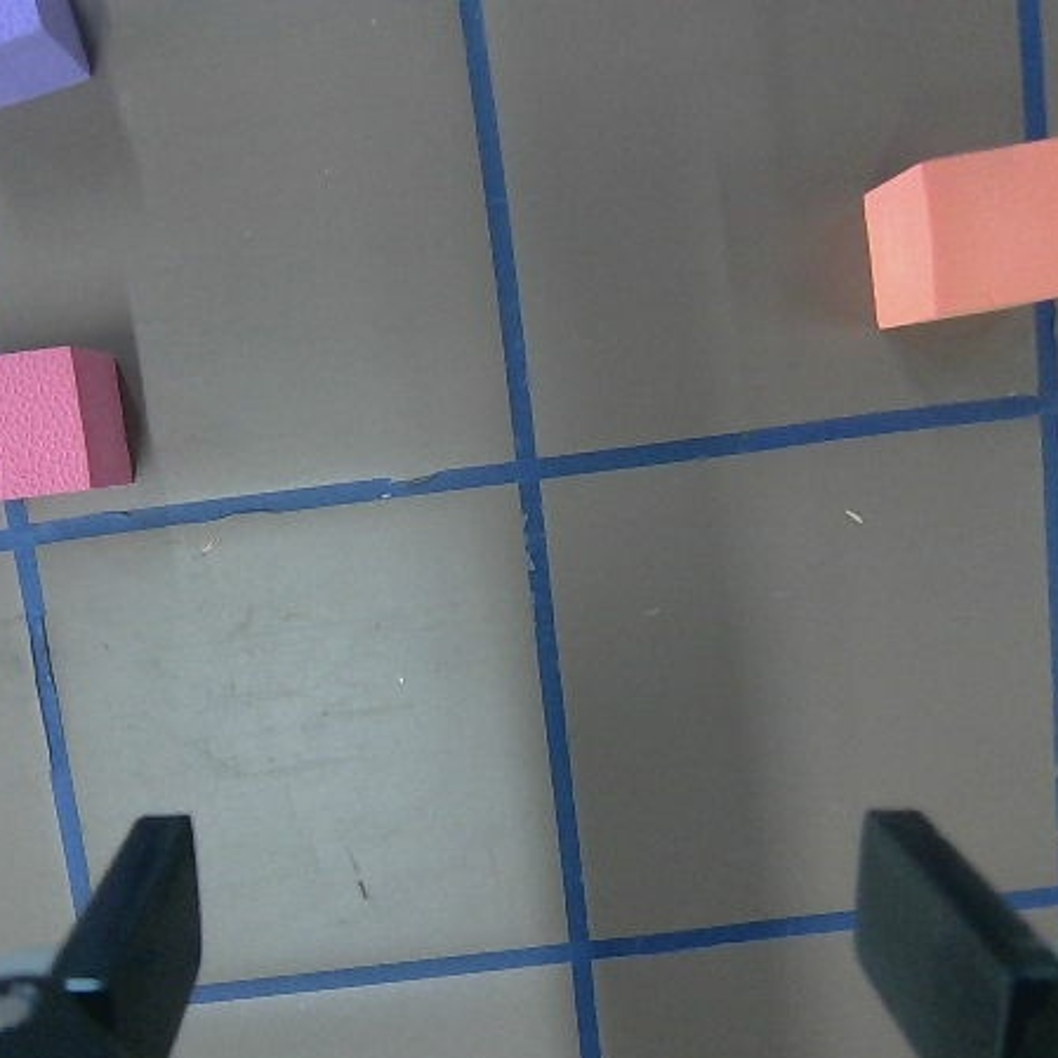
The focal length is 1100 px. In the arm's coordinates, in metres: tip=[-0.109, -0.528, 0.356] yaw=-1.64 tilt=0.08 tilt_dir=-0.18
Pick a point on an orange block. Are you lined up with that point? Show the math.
Orange block: pixel (971, 229)
Where the gripper would land: (484, 550)
Gap right in the image ≈ 0.193 m
Gap up in the image ≈ 0.133 m
Image right, in the arm's axes = (cos(yaw), sin(yaw)) = (cos(-1.64), sin(-1.64)) = (-0.069, -0.998)
Image up, in the arm's axes = (-sin(yaw), cos(yaw)) = (0.998, -0.069)
Move = gap right × image right + gap up × image up = 0.193 × (-0.069, -0.998) + 0.133 × (0.998, -0.069) = (0.119, -0.202) m
New position = tip + move = (-0.109, -0.528) + (0.119, -0.202) = (0.010, -0.730) m
Length of the move = √(0.119² + (-0.202)²) = 0.234 m
Lined up (within 0.02 m)? 0.234 ≥ 0.02, so no
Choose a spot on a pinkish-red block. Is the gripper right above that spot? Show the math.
Pinkish-red block: pixel (29, 422)
Where the gripper would land: (484, 550)
Gap right in the image ≈ -0.189 m
Gap up in the image ≈ 0.062 m
Image right, in the arm's axes = (cos(yaw), sin(yaw)) = (cos(-1.64), sin(-1.64)) = (-0.069, -0.998)
Image up, in the arm's axes = (-sin(yaw), cos(yaw)) = (0.998, -0.069)
Move = gap right × image right + gap up × image up = -0.189 × (-0.069, -0.998) + 0.062 × (0.998, -0.069) = (0.075, 0.184) m
New position = tip + move = (-0.109, -0.528) + (0.075, 0.184) = (-0.034, -0.344) m
Length of the move = √(0.075² + 0.184²) = 0.199 m
Lined up (within 0.02 m)? 0.199 ≥ 0.02, so no
